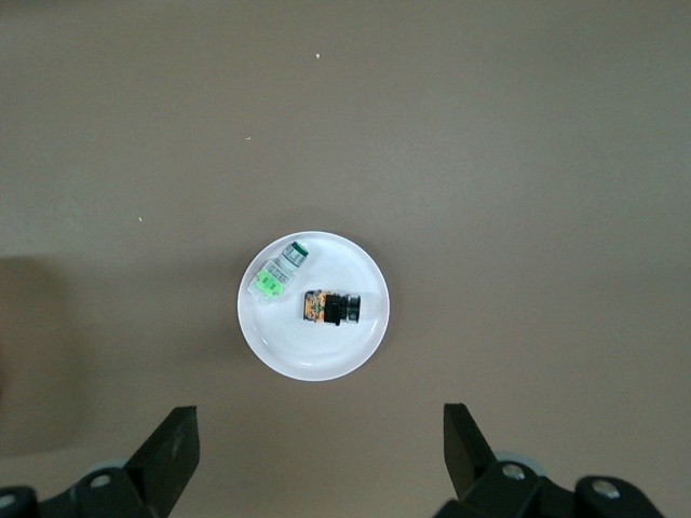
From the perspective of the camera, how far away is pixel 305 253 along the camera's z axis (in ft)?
1.620

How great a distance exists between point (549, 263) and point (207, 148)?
44.4 cm

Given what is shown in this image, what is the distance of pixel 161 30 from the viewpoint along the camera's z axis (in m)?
0.493

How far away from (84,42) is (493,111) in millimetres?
498

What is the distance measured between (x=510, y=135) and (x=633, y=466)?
0.459 m

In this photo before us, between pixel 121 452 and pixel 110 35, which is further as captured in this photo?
pixel 121 452

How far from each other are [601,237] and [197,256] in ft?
1.651

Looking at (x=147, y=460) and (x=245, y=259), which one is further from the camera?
(x=245, y=259)

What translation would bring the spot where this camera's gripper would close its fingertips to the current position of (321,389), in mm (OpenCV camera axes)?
(-23, 104, 370)

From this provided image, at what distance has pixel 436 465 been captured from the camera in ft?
1.779

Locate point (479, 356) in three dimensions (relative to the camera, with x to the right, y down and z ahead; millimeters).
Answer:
(167, 122, 529)

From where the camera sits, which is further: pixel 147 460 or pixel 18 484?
pixel 18 484

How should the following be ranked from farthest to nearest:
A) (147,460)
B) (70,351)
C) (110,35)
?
(70,351) > (110,35) > (147,460)

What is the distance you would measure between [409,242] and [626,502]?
0.433m

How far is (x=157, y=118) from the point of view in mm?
503

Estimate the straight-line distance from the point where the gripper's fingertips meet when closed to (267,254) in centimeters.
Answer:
35.9

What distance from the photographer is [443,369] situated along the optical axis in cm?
53.1

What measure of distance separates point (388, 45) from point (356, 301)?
30.8 centimetres

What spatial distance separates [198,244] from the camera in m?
0.517

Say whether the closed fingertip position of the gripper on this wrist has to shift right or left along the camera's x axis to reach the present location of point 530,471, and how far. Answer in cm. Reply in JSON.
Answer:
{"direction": "right", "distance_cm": 5.7}

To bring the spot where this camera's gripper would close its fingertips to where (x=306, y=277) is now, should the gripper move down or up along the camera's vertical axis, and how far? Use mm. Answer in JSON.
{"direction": "up", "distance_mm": 39}

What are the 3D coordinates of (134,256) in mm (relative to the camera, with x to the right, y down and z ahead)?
(-267, -6, 519)

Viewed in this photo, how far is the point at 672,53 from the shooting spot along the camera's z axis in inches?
19.45

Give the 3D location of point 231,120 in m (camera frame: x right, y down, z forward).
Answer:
(-0.141, -0.170, 0.503)

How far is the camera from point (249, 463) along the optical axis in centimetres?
54.3

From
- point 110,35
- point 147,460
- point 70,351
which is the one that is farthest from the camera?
point 70,351

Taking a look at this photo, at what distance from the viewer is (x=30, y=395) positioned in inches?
21.08
